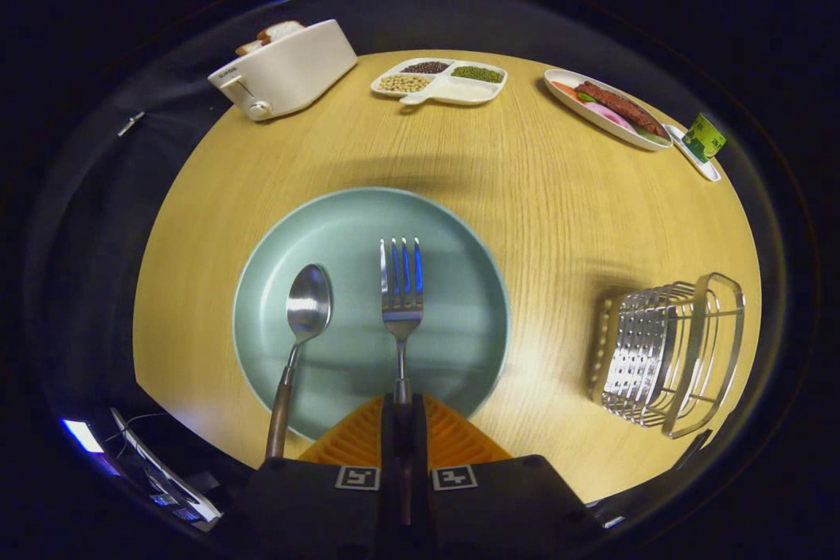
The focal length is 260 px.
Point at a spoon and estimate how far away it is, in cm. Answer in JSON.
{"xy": [310, 299], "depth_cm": 18.5}
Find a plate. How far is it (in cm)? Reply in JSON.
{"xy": [327, 233], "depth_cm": 19.1}
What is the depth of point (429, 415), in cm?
11.6
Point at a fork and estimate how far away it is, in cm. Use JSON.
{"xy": [402, 293], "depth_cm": 16.9}
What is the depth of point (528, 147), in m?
0.19
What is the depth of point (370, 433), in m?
0.10
